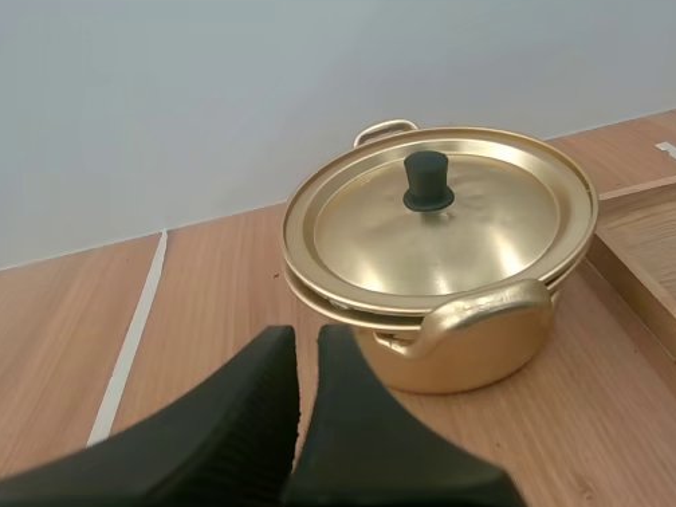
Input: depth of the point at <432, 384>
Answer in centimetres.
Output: roughly 26.0 centimetres
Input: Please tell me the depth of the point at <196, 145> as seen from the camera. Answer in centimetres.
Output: roughly 46.6 centimetres
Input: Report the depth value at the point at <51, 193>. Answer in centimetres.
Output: roughly 48.2 centimetres
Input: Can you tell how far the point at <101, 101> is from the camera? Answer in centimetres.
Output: roughly 43.9 centimetres
